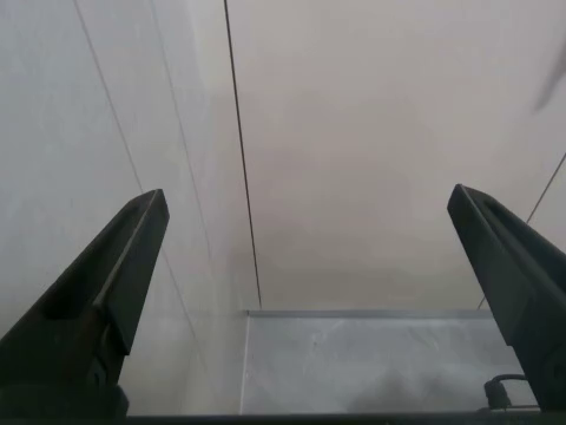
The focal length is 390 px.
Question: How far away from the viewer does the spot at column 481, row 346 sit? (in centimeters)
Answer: Roughly 76.2 cm from the viewpoint.

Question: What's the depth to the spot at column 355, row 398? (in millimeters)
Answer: Somewhere near 687 mm.

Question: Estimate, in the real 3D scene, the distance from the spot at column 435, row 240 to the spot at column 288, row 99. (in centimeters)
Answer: 31.9 cm

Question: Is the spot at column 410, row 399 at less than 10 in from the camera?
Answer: Nope.

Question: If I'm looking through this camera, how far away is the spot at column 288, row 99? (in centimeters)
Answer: Depth: 41.3 cm.

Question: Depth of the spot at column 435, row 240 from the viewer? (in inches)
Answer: I'd estimate 22.6 in.

